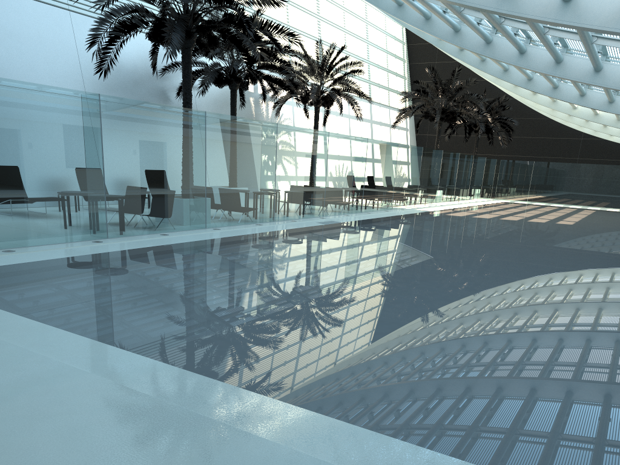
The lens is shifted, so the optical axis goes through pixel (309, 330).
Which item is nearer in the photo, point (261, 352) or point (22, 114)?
point (261, 352)

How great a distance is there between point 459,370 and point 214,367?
7.11 feet

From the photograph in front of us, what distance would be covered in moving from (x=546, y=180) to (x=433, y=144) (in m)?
8.90

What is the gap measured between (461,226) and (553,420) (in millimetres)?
14472

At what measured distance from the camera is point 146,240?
1066 centimetres

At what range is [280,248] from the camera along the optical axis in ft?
35.6

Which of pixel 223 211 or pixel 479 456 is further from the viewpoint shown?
pixel 223 211

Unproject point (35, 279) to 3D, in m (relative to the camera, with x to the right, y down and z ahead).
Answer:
(-3.69, -0.69, 7.10)

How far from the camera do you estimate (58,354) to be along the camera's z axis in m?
4.50

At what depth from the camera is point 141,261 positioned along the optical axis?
8673mm

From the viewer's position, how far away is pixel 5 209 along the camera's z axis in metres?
8.65

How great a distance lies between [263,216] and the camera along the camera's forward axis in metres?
14.7

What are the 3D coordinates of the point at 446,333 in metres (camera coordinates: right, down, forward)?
(1.50, 0.03, 5.79)

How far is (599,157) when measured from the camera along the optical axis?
1353 inches

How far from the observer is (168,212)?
11652mm

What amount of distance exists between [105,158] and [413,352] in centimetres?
775

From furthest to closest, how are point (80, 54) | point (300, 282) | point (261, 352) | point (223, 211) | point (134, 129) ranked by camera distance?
point (80, 54) > point (223, 211) > point (134, 129) > point (300, 282) > point (261, 352)

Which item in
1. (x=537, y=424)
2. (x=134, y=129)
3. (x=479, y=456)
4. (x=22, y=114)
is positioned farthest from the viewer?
(x=134, y=129)

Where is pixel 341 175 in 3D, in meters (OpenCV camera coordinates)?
(1.06, -5.25, 17.89)

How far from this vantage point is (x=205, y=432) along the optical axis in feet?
10.9

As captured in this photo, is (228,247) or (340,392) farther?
(228,247)

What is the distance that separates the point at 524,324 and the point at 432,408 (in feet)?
9.83

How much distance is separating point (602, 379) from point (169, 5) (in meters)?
12.2
